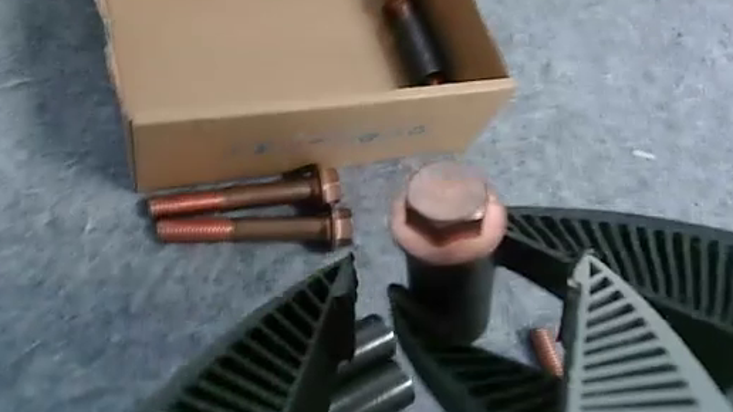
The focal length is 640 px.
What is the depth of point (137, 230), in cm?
24.4
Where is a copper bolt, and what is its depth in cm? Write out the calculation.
Position in the image: (311, 183)
Edge pixels: (154, 197), (340, 184)
Span in the image = sqrt((340 - 154)**2 + (197 - 184)**2) = 186 px
Physical span ~ 7.2 cm
Depth = focal length * physical span / span in the image = 640 * 7.2 / 186 = 24.8 cm
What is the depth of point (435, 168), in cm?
12.2
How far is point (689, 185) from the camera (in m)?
0.338
